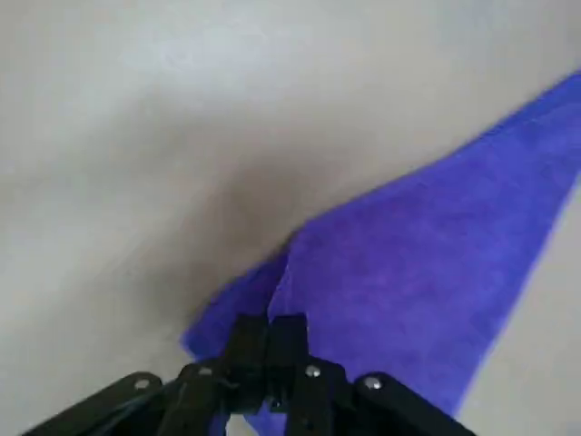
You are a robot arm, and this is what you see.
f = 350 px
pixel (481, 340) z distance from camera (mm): 229
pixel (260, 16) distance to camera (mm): 158
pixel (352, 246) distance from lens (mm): 190
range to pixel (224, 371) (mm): 105
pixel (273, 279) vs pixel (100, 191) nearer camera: pixel (100, 191)
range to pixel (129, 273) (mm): 175
